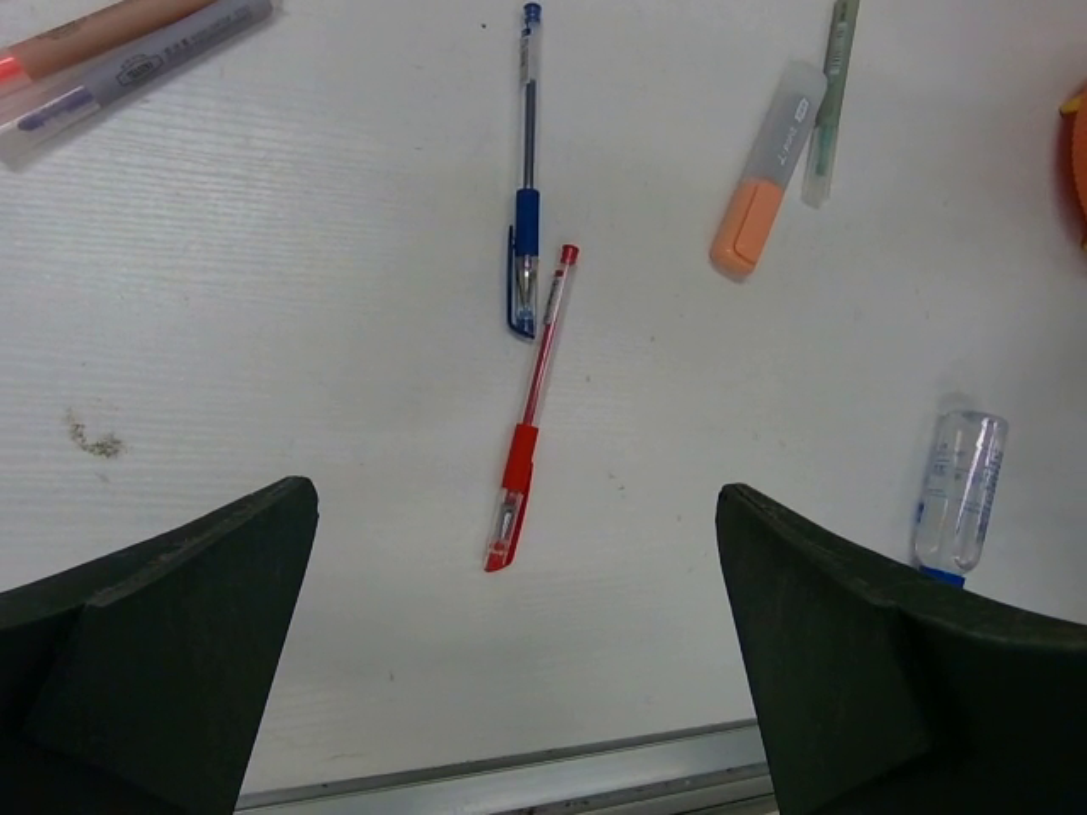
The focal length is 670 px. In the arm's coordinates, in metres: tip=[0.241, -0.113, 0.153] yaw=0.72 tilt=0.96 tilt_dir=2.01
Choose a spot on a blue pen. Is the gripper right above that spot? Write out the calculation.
Blue pen: at (527, 228)
Going straight down, the gripper lands at: (400, 465)
Offset right in the image ≈ 0.052 m
Offset up in the image ≈ 0.103 m
Image right, in the arm's axes = (cos(yaw), sin(yaw)) = (cos(0.72), sin(0.72)) = (0.752, 0.659)
Image up, in the arm's axes = (-sin(yaw), cos(yaw)) = (-0.659, 0.752)
Move = offset right * image right + offset up * image up = 0.052 * (0.752, 0.659) + 0.103 * (-0.659, 0.752) = (-0.029, 0.112) m
Goal = tip + move = (0.241, -0.113) + (-0.029, 0.112) = (0.212, -0.001) m
Distance to move = sqrt((-0.029)^2 + 0.112^2) = 0.116 m
Lined up (within 0.02 m)? 0.116 >= 0.02, so no
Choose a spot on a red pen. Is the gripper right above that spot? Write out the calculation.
Red pen: at (518, 462)
Going straight down, the gripper lands at: (400, 465)
Offset right in the image ≈ 0.051 m
Offset up in the image ≈ 0.001 m
Image right, in the arm's axes = (cos(yaw), sin(yaw)) = (cos(0.72), sin(0.72)) = (0.752, 0.659)
Image up, in the arm's axes = (-sin(yaw), cos(yaw)) = (-0.659, 0.752)
Move = offset right * image right + offset up * image up = 0.051 * (0.752, 0.659) + 0.001 * (-0.659, 0.752) = (0.038, 0.034) m
Goal = tip + move = (0.241, -0.113) + (0.038, 0.034) = (0.279, -0.079) m
Distance to move = sqrt(0.038^2 + 0.034^2) = 0.051 m
Lined up (within 0.02 m)? 0.051 >= 0.02, so no
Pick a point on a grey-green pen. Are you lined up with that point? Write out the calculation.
Grey-green pen: at (836, 43)
Going straight down, the gripper lands at: (400, 465)
Offset right in the image ≈ 0.226 m
Offset up in the image ≈ 0.222 m
Image right, in the arm's axes = (cos(yaw), sin(yaw)) = (cos(0.72), sin(0.72)) = (0.752, 0.659)
Image up, in the arm's axes = (-sin(yaw), cos(yaw)) = (-0.659, 0.752)
Move = offset right * image right + offset up * image up = 0.226 * (0.752, 0.659) + 0.222 * (-0.659, 0.752) = (0.024, 0.316) m
Goal = tip + move = (0.241, -0.113) + (0.024, 0.316) = (0.265, 0.203) m
Distance to move = sqrt(0.024^2 + 0.316^2) = 0.317 m
Lined up (within 0.02 m)? 0.317 >= 0.02, so no
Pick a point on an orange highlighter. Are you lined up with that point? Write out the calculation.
Orange highlighter: at (741, 238)
Going straight down, the gripper lands at: (400, 465)
Offset right in the image ≈ 0.160 m
Offset up in the image ≈ 0.108 m
Image right, in the arm's axes = (cos(yaw), sin(yaw)) = (cos(0.72), sin(0.72)) = (0.752, 0.659)
Image up, in the arm's axes = (-sin(yaw), cos(yaw)) = (-0.659, 0.752)
Move = offset right * image right + offset up * image up = 0.160 * (0.752, 0.659) + 0.108 * (-0.659, 0.752) = (0.049, 0.187) m
Goal = tip + move = (0.241, -0.113) + (0.049, 0.187) = (0.290, 0.074) m
Distance to move = sqrt(0.049^2 + 0.187^2) = 0.193 m
Lined up (within 0.02 m)? 0.193 >= 0.02, so no
